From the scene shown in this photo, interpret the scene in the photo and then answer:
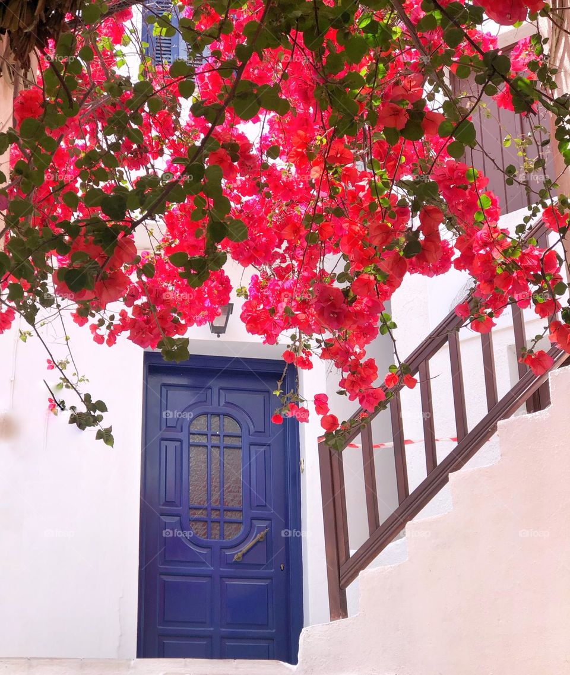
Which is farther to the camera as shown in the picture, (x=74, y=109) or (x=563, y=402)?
(x=563, y=402)

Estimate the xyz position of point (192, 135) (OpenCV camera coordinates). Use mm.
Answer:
(-349, -764, 2967)

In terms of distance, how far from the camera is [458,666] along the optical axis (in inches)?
120

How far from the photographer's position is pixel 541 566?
2924 mm

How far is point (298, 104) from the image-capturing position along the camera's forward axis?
2.85 metres

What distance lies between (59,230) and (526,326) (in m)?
3.33

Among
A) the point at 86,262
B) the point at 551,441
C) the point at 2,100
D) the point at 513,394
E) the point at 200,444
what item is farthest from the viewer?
the point at 200,444

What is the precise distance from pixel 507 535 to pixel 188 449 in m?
2.83

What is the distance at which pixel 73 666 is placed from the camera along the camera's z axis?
3303 mm

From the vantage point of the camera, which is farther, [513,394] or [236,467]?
[236,467]

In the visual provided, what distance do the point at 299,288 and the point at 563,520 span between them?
1298 millimetres

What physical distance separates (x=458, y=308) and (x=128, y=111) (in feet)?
4.80

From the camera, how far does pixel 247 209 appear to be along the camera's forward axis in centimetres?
309

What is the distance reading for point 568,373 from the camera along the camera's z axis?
2961 millimetres

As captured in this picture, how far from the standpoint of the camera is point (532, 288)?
12.5ft

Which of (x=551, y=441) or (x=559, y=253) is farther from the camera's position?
(x=559, y=253)

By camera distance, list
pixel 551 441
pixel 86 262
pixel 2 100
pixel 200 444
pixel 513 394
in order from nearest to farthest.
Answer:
pixel 86 262
pixel 2 100
pixel 551 441
pixel 513 394
pixel 200 444

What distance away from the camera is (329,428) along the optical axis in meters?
2.67

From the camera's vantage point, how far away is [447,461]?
12.2ft

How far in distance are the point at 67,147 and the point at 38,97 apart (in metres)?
1.14

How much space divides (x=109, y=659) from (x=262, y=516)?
214 cm

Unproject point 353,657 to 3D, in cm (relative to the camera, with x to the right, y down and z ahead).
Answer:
(30, 138, 340)

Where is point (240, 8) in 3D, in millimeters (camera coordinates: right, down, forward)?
(-92, -678, 1617)
